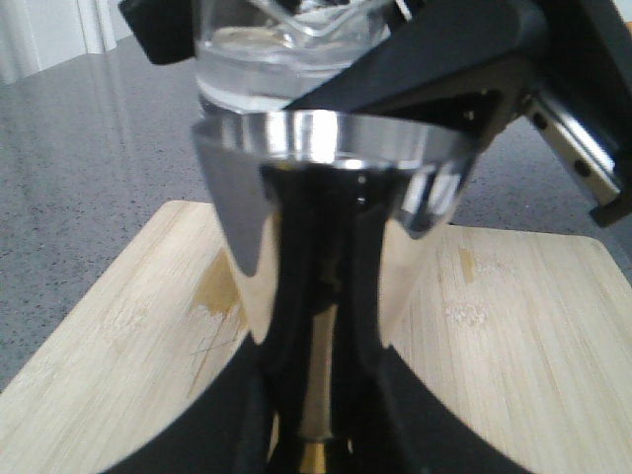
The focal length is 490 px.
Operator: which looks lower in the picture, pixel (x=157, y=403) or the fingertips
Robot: pixel (x=157, y=403)
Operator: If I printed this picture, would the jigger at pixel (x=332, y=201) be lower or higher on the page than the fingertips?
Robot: higher
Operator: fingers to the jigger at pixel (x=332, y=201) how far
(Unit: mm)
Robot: 67 mm
